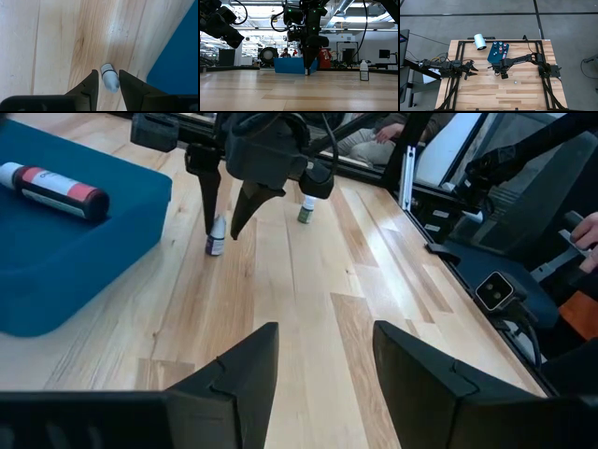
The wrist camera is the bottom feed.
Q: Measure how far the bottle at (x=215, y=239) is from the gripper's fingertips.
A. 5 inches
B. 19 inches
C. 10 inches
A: C
